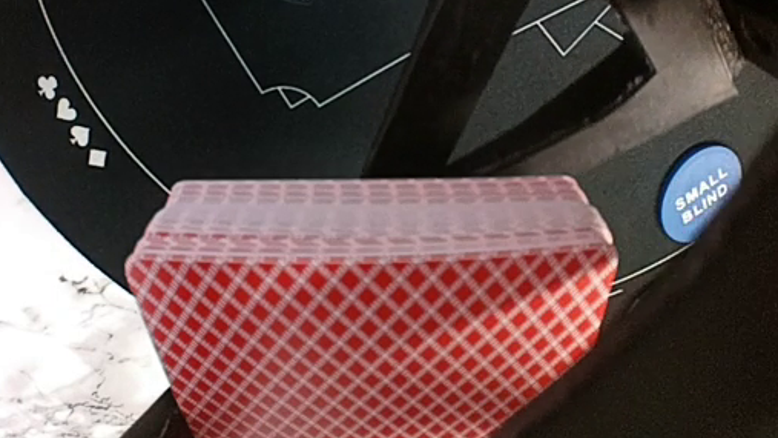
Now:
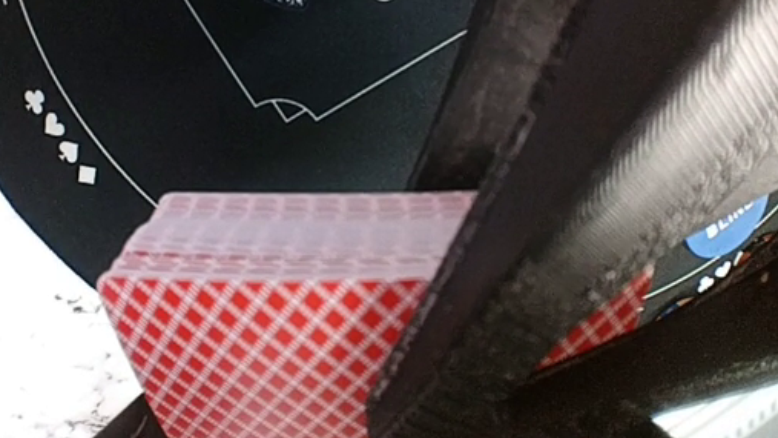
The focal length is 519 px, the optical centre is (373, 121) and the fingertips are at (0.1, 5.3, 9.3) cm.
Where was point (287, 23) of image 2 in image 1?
[294, 16]
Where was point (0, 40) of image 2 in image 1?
[14, 28]
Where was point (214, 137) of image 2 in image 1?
[222, 122]
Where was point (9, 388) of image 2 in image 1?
[10, 371]
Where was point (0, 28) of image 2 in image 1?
[15, 16]
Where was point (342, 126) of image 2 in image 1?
[343, 112]
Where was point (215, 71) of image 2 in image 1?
[225, 60]
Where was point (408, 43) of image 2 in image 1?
[406, 36]
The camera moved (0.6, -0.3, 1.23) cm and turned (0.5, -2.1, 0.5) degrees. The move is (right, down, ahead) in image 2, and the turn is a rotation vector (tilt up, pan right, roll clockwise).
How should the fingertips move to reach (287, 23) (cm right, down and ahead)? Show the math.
Same point in image 1: (294, 16)
Lens distortion: small
Corrected for the turn = (294, 16) rotated by (-0.5, 2.1, -0.5) degrees = (313, 22)
Shift in x = 313 - 287 = 26 px
Pixels from centre = 313 - 373 = -60 px
Depth = (focal length * move right - pixels from centre * move ahead) / shift = (519 * 0.6 - (-60) * 1.23) / 26 = (311.4 - (-73.8)) / 26 = 385.2 / 26 = 14.8 cm
Right of the camera = (x - centre x) * depth / focal length = (287 - 373) * 14.8 / 519 = -2.5 cm
Down from the camera = (y - centre y) * depth / focal length = (23 - 121) * 14.8 / 519 = -2.8 cm
From the fingertips = (right, down, depth) - fingertips = (-2.5, -2.8, 14.8) - (0.1, 5.3, 9.3) = (-2.6, -8.1, 5.5) cm
Between the fingers? no
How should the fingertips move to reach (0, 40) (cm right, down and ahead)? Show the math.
Same point in image 1: (14, 28)
Lens distortion: too large to triangulate
Depth ≈ 14.8 cm
Right of the camera ≈ -13.0 cm
Down from the camera ≈ -2.8 cm
From the fingertips = (right, down, depth) - fingertips = (-13.0, -2.8, 14.8) - (0.1, 5.3, 9.3) = (-13.1, -8.1, 5.5) cm
Between the fingers? no
